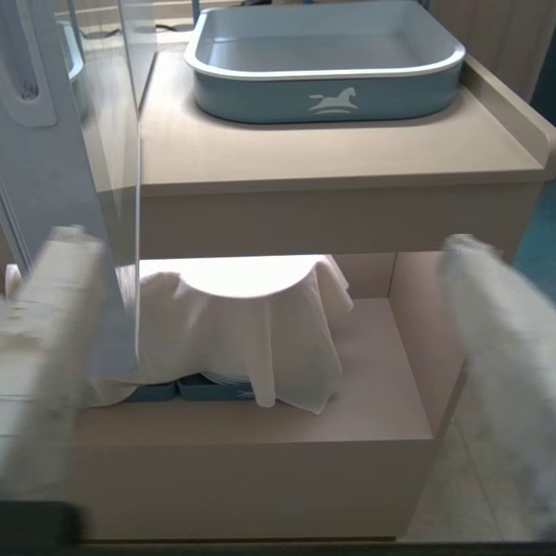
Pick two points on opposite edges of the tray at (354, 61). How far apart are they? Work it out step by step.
Actual size ≈ 31.6 cm
Edges: (193, 69), (464, 56)
Size in pixels = √((464 − 193)² + (69 − 56)²) = 271 px
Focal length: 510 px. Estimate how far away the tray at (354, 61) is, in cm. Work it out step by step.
Distance = focal length × actual size / size in pixels = 510 × 31.6 / 271 = 59.5 cm
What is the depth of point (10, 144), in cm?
21.3
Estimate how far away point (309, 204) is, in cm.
52.7
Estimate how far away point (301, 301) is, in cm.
77.4
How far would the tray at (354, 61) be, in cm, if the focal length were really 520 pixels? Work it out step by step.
Distance = focal length × actual size / size in pixels = 520 × 31.6 / 271 = 60.6 cm
